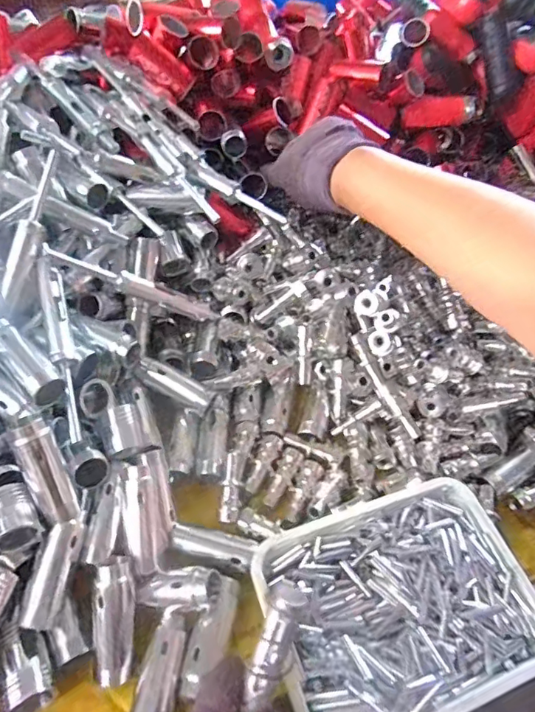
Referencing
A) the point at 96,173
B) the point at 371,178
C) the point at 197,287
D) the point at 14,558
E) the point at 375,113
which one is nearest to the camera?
the point at 14,558

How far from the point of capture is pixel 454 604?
1.091 feet

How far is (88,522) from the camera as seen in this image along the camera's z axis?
0.348 meters

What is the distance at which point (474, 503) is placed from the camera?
37.5 cm

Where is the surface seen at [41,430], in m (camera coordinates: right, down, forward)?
(-0.142, 0.046, 0.318)

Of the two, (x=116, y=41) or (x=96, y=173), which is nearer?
(x=96, y=173)

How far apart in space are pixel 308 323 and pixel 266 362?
5.1 centimetres

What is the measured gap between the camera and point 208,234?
0.453 meters

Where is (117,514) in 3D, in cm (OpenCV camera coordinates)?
(-10.5, 11.0, 35.7)

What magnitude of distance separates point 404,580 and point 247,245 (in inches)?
12.42

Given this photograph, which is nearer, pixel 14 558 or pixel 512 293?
pixel 512 293

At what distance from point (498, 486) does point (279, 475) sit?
17.6cm

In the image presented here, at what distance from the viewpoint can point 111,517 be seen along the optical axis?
35.5cm

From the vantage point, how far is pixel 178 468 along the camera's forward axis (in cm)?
39.9

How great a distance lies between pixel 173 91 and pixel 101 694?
49.0 centimetres

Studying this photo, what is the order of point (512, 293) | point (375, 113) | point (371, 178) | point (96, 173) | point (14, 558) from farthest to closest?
point (375, 113) > point (96, 173) > point (371, 178) > point (14, 558) > point (512, 293)

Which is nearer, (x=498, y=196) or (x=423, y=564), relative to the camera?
(x=498, y=196)

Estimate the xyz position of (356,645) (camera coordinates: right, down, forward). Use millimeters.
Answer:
(55, 179, 322)

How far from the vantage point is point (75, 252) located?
425 mm

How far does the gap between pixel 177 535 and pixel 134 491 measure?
0.048m

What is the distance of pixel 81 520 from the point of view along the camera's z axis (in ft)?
1.111

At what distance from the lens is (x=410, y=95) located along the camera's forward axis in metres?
0.539

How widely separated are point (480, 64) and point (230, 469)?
1.866ft
